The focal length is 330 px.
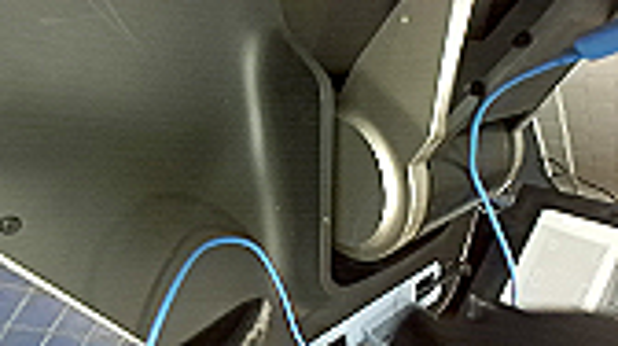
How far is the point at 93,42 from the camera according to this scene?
17.2cm

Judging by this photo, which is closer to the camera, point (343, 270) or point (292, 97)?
point (292, 97)

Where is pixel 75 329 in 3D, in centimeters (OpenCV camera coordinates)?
(-33.0, 21.4, 47.2)

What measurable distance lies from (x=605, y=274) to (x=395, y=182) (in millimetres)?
1084

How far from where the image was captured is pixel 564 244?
3.217ft

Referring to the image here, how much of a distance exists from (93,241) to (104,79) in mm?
89

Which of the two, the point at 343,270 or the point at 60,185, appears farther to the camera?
the point at 343,270

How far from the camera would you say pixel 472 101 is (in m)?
0.180

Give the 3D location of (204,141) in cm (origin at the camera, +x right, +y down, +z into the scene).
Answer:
(-6.5, -2.6, 21.3)

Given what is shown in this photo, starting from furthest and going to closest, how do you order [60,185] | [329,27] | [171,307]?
[329,27]
[171,307]
[60,185]

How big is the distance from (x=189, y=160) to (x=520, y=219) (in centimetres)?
117.0

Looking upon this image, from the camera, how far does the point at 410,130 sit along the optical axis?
0.634ft

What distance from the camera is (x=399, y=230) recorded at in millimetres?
213

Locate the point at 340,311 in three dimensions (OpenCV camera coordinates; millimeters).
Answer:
(35, 124, 313)

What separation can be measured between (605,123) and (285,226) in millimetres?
1518

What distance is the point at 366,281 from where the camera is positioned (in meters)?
0.292

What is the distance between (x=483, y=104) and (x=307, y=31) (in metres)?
0.165

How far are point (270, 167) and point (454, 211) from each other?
0.141 m

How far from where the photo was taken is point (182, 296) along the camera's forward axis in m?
0.216

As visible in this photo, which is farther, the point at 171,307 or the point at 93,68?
the point at 171,307

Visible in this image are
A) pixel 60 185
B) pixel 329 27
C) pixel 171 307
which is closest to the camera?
pixel 60 185

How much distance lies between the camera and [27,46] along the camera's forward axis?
15.6 cm

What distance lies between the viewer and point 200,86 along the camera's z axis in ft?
0.680
